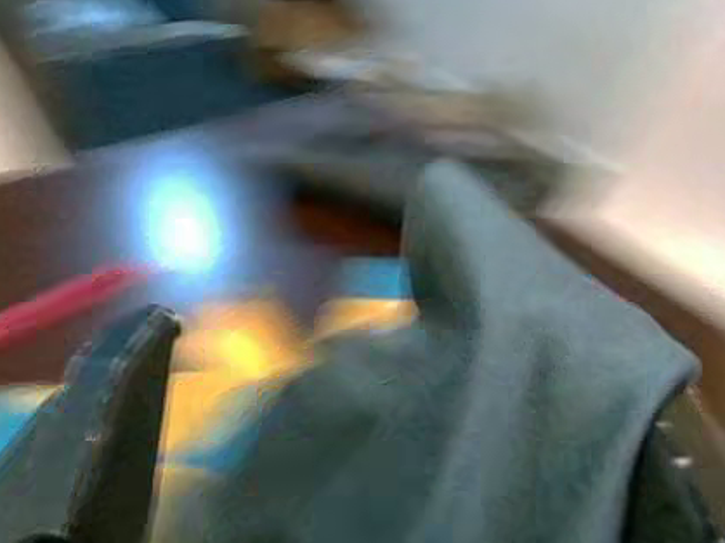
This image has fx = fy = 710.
Q: From where the camera stands, is pixel (630, 342) or pixel (212, 327) closer?
A: pixel (630, 342)
Q: Using depth, how far is pixel (97, 280) from pixel (561, 451)? No need to be exact. Say it as you would aloud.
A: forty centimetres
Q: How far off is pixel (99, 429) from pixel (212, 327)? No need to be exact. Say it as you would aloud.
A: thirty-two centimetres
Q: Less than 20 centimetres from the camera: is that where pixel (561, 451) is? Write 1 for yes and 0 for no.
A: 1
Q: When you look at this picture and think about how far things are from the camera, which would you say is nearer, pixel (635, 502) or pixel (97, 280)?
A: pixel (635, 502)
Q: What's the distance to pixel (103, 427) from the camera position? No need to be exact. Say it as you would aloud.
A: eight centimetres
Q: More than 20 centimetres between the camera and pixel (99, 429)? Write 1 for yes and 0 for no.
A: 0
